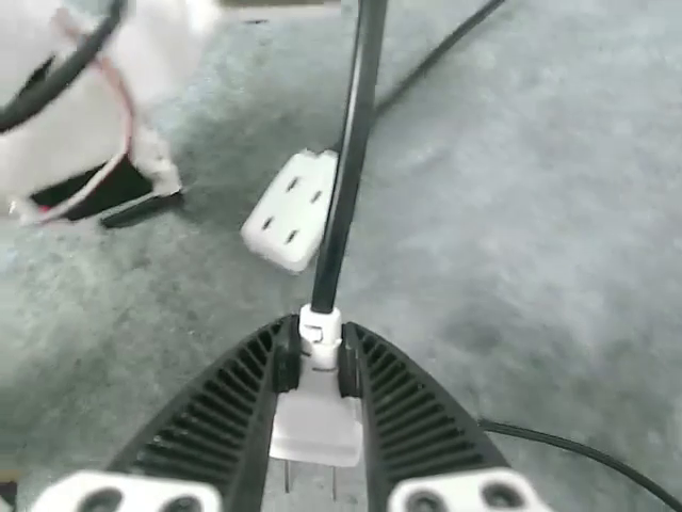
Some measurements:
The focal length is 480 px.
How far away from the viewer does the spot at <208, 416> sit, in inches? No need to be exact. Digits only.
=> 4
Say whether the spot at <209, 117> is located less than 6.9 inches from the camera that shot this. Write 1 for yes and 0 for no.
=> 0
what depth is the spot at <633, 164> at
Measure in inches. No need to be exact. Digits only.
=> 9
